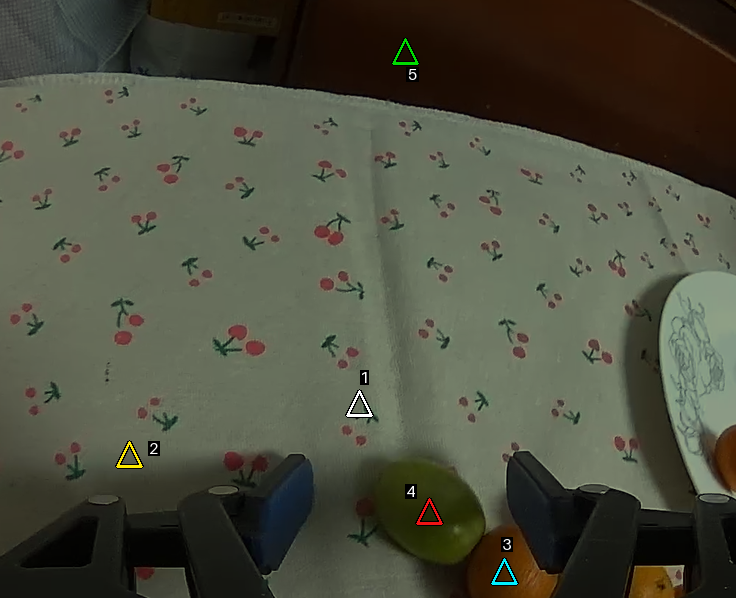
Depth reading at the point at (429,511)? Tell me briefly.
Approximately 14.9 centimetres.
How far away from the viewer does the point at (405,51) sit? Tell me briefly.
Maybe 33.0 centimetres.
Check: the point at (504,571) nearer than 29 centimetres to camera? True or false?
true
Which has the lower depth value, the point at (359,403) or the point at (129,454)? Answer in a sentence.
The nearer one is the point at (129,454).
